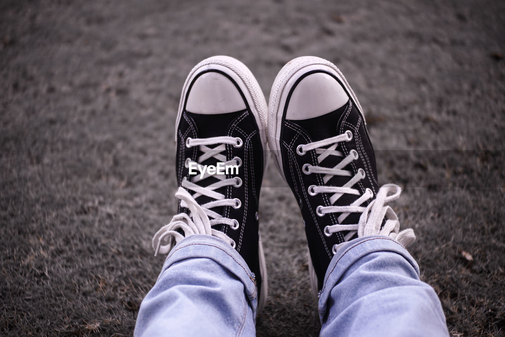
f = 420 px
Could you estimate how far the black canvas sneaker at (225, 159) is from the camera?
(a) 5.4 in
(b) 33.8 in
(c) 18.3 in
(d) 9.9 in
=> c
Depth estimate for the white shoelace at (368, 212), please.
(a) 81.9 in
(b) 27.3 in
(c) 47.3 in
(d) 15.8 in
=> d
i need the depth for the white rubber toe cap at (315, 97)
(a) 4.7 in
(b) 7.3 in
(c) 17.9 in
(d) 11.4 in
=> c
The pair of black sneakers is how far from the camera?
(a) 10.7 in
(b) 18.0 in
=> b
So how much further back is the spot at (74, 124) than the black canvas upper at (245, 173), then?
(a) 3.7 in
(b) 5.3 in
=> b
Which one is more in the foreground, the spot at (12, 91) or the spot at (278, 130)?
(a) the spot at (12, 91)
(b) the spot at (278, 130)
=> b
